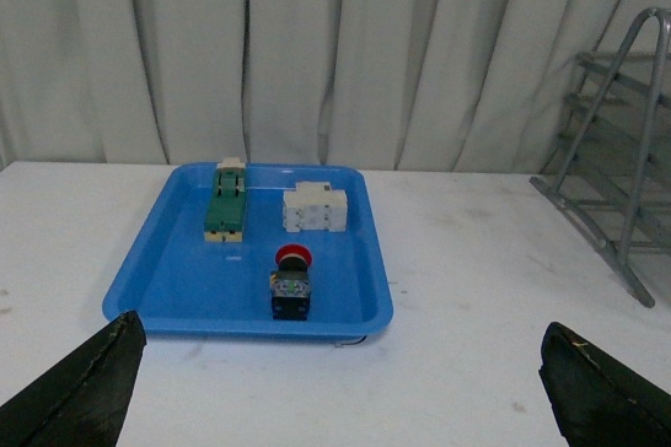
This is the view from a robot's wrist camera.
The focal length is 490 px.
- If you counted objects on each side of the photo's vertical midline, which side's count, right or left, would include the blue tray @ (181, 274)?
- Left
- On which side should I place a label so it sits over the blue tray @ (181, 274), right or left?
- Left
